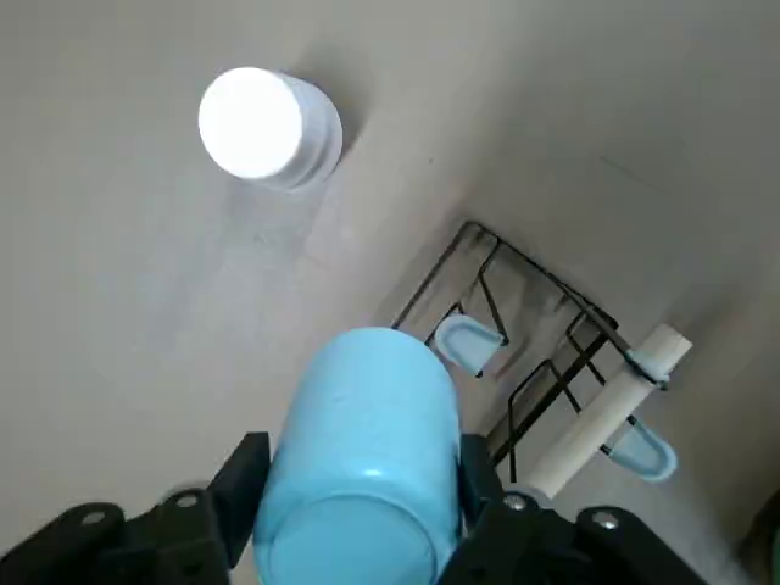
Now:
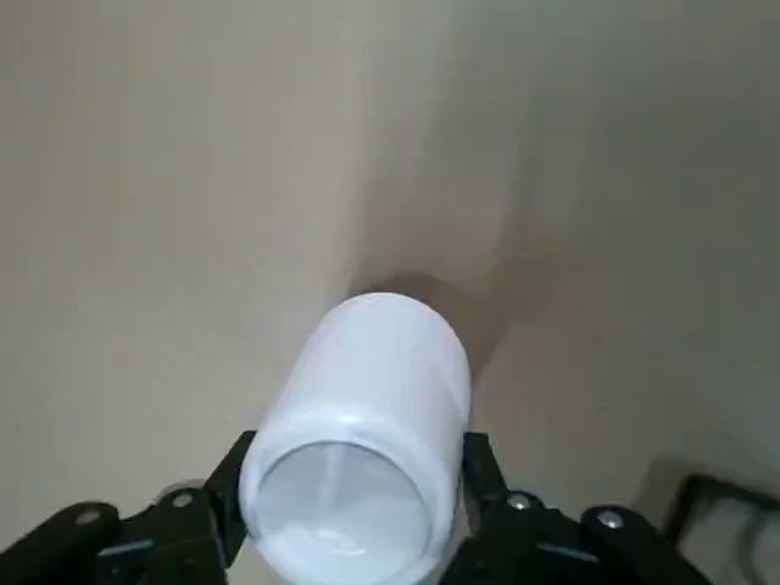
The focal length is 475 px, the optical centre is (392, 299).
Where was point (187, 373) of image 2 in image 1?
[146, 55]
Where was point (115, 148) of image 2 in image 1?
out of view
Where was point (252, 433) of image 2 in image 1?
on the gripper
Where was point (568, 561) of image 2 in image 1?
on the gripper
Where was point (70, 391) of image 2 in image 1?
[38, 40]
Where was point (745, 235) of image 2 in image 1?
[540, 73]
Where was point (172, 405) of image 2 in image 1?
[127, 77]
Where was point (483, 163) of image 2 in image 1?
out of view
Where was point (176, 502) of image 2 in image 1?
on the gripper
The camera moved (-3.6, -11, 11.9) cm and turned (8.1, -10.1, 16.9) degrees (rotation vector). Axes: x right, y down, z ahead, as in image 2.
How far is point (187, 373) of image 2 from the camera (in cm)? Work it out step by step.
Match in image 1: (146, 55)
Lens distortion: small
Without the rotation = (146, 55) rotated by (-8.1, 10.1, -16.9) degrees = (210, 208)
Shift in y = 208 - 373 = -165 px
Pixels from centre = 208 - 299 = -91 px
Depth = (focal length × move down - pixels from centre × move ahead) / shift = (475 × (-11) - (-91) × 11.9) / (-165) = (-5225 - (-1082.9)) / (-165) = -4142.1 / (-165) = 25.1 cm
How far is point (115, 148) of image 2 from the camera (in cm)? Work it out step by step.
Match in image 1: out of view, so can't triangulate
Estimated depth ≈ 23.6 cm
